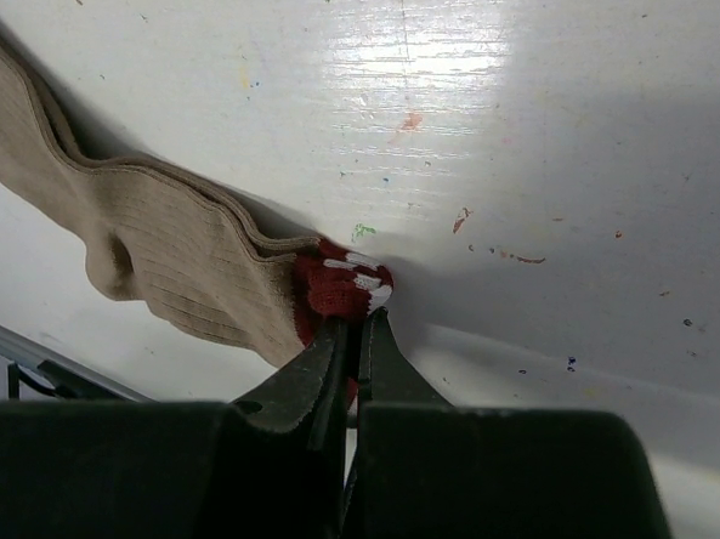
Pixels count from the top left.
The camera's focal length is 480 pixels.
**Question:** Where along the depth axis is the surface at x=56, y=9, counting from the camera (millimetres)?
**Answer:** 141 millimetres.

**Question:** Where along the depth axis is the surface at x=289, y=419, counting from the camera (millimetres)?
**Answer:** 68 millimetres.

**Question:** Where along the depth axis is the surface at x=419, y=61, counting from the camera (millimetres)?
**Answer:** 96 millimetres.

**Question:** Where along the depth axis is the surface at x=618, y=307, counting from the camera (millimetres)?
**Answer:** 110 millimetres.

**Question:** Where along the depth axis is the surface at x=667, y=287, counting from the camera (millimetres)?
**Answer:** 100 millimetres.

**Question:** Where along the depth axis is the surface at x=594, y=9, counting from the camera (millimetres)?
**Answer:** 75 millimetres.

